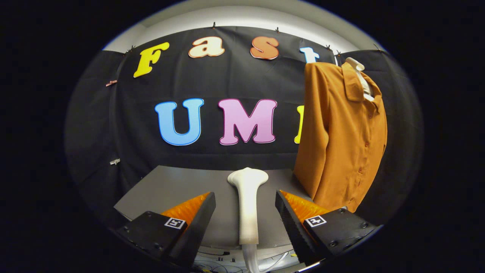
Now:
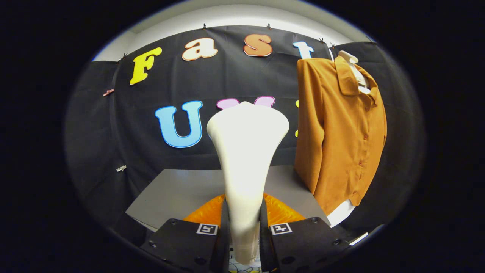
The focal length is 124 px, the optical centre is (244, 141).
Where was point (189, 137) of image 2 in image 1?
[187, 135]
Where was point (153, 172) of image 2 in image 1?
[146, 168]
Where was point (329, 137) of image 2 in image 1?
[332, 142]
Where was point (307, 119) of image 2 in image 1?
[312, 122]
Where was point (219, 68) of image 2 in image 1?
[224, 67]
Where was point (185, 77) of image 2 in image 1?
[190, 73]
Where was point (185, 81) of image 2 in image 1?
[188, 78]
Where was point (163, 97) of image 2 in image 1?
[165, 92]
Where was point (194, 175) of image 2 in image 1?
[189, 174]
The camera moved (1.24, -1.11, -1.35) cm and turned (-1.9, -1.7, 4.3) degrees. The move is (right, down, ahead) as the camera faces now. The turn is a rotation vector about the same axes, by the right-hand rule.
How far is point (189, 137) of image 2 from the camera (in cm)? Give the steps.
Match in image 1: (187, 135)
Lens distortion: small
With the camera's turn undone = (187, 135) rotated by (1.9, 1.7, -4.3) degrees = (191, 135)
Disparity in x = 191 − 189 = 2 px, too small to triangulate
Depth ≈ 72.9 cm
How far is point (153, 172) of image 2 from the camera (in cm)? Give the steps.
Match in image 1: (146, 168)
Lens distortion: too large to triangulate
Depth ≈ 73.7 cm
